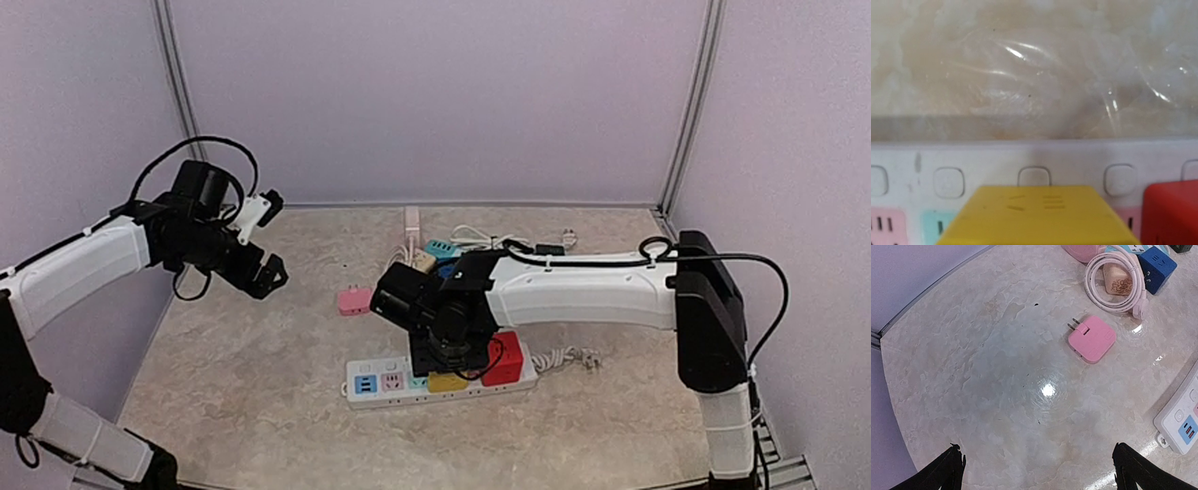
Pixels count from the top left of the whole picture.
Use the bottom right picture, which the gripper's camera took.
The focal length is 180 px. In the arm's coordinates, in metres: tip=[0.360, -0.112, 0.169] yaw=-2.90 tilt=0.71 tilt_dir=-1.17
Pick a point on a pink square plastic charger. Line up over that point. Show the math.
Pink square plastic charger: pixel (1093, 340)
Spot straight below the gripper: (1053, 429)
Offset right in the image ≈ 0.067 m
Offset up in the image ≈ 0.125 m
Image right, in the arm's axes = (cos(yaw), sin(yaw)) = (cos(-2.90), sin(-2.90)) = (-0.971, -0.239)
Image up, in the arm's axes = (-sin(yaw), cos(yaw)) = (0.239, -0.971)
Move = offset right × image right + offset up × image up = 0.067 × (-0.971, -0.239) + 0.125 × (0.239, -0.971) = (-0.035, -0.137) m
New position = tip + move = (0.360, -0.112) + (-0.035, -0.137) = (0.325, -0.249) m
Length of the move = √((-0.035)² + (-0.137)²) = 0.141 m
Lined up to begin with (within 0.02 m)? 0.141 ≥ 0.02, so no
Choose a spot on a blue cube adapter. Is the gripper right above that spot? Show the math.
Blue cube adapter: pixel (1157, 263)
Spot straight below the gripper: (1053, 429)
Offset right in the image ≈ 0.198 m
Offset up in the image ≈ 0.244 m
Image right, in the arm's axes = (cos(yaw), sin(yaw)) = (cos(-2.90), sin(-2.90)) = (-0.971, -0.239)
Image up, in the arm's axes = (-sin(yaw), cos(yaw)) = (0.239, -0.971)
Move = offset right × image right + offset up × image up = 0.198 × (-0.971, -0.239) + 0.244 × (0.239, -0.971) = (-0.134, -0.284) m
New position = tip + move = (0.360, -0.112) + (-0.134, -0.284) = (0.226, -0.396) m
Length of the move = √((-0.134)² + (-0.284)²) = 0.314 m
Lined up (within 0.02 m)? 0.314 ≥ 0.02, so no
